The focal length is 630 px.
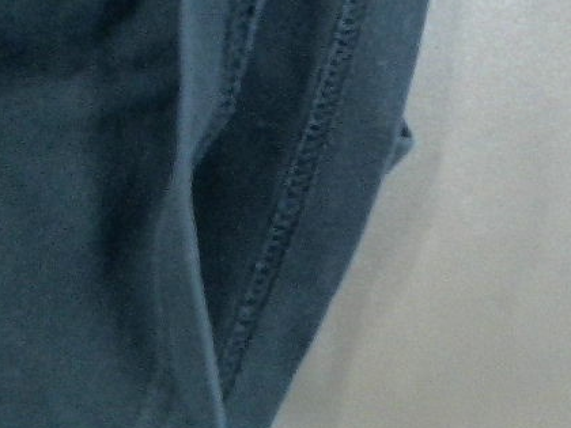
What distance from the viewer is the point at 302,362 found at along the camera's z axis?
0.152 meters

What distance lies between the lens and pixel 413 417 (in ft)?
0.525

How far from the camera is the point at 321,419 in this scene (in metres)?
0.155

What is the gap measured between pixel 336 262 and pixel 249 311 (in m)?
0.022

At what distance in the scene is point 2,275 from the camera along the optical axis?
13.2 cm

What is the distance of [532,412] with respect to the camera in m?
0.167

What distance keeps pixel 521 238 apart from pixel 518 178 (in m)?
0.016

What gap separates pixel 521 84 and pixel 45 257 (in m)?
0.119

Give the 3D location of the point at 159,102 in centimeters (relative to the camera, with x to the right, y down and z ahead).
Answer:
(-2.6, -2.3, 13.1)

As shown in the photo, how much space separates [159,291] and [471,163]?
0.082m

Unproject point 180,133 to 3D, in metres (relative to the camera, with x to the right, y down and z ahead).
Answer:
(-0.021, -0.016, 0.130)

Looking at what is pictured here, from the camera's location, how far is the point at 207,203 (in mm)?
134

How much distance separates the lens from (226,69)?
5.13 inches

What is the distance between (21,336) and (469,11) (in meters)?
0.125

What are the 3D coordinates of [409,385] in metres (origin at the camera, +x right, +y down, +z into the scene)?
(0.032, 0.044, 0.159)

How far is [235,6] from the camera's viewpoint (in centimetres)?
12.9

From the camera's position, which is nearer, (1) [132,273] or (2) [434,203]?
(1) [132,273]

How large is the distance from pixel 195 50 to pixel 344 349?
7.8 centimetres

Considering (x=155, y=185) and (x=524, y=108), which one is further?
(x=524, y=108)

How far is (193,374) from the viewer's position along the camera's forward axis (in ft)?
0.440

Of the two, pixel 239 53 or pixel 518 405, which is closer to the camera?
pixel 239 53
